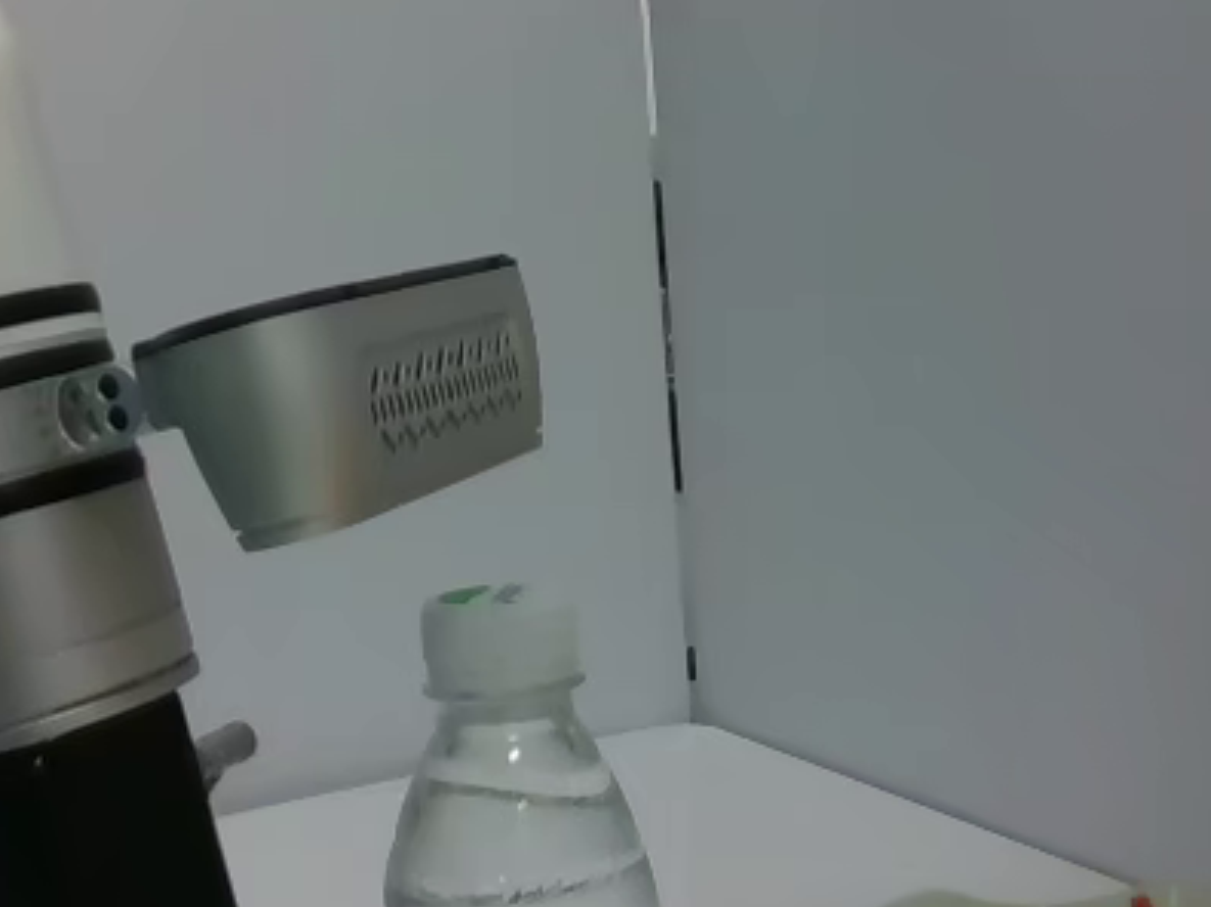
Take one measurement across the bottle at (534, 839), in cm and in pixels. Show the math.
Real span ≈ 5.0 cm
Edges: (397, 839), (639, 839)
Apparent span = 639 - 397 = 242 px
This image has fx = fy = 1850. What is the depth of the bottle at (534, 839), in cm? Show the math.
Distance = focal length × real span / apparent span = 1850 × 5.0 / 242 = 38.2 cm
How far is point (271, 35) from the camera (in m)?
0.877
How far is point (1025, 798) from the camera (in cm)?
75.3
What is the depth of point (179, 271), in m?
0.861
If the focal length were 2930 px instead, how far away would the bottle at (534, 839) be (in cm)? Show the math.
Distance = focal length × real span / apparent span = 2930 × 5.0 / 242 = 60.5 cm
